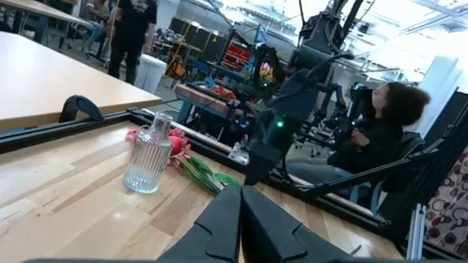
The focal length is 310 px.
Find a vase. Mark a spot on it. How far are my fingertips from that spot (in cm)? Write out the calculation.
Where the fingertips would meet: pixel (242, 201), depth: about 11.0 cm
Vase: pixel (147, 155), depth: about 48.1 cm
Ahead = object depth - fingertip depth = 48.1 - 11.0 = 37.1 cm
Right of the fingertips: about -11.6 cm
Down from the fingertips: about -0.7 cm
Distance = sqrt(ahead^2 + right^2 + down^2) = sqrt(37.1^2 + (-11.6)^2 + (-0.7)^2) = 38.9 cm
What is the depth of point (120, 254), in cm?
34.2
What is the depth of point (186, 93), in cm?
179.9
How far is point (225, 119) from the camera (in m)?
1.85
